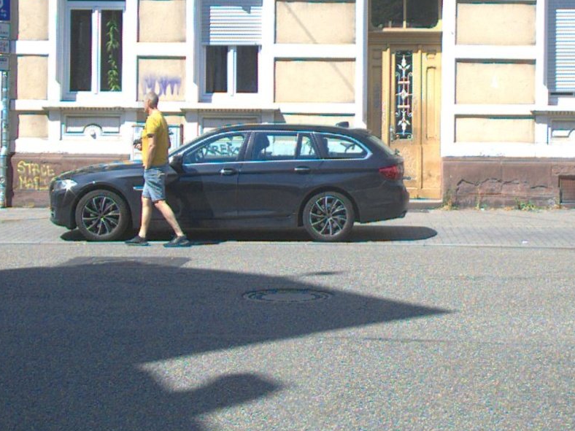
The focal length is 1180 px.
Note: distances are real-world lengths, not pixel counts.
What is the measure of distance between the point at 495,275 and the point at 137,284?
3.37 meters

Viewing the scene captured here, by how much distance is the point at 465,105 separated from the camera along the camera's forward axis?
2002 cm

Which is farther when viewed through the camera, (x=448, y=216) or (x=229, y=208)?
(x=448, y=216)

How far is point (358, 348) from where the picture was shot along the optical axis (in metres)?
7.83

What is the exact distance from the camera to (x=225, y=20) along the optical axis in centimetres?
2038

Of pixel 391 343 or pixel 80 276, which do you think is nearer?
pixel 391 343

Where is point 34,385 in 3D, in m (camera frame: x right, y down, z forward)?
(-1.47, 0.94, 7.07)

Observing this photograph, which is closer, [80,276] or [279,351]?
[279,351]

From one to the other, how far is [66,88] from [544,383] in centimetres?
1508

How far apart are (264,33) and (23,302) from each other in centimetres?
1103

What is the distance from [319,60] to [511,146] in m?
3.59

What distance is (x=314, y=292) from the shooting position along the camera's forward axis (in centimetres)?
1042

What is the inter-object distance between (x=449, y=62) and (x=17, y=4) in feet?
24.6

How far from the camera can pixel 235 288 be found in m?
10.6

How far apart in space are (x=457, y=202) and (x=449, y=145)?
936mm

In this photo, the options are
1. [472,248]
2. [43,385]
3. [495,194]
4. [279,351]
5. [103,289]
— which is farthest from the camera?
[495,194]

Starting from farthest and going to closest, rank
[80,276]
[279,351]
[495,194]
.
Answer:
1. [495,194]
2. [80,276]
3. [279,351]

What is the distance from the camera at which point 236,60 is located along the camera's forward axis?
25.1 m

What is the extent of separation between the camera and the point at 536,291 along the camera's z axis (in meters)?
10.2

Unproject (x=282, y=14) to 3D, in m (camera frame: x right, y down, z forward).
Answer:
(-0.09, -3.28, 20.09)

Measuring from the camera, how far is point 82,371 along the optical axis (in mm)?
7310

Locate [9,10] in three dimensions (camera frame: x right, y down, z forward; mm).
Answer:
(-4207, -2971, 17969)

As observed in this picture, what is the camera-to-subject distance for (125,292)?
1047cm
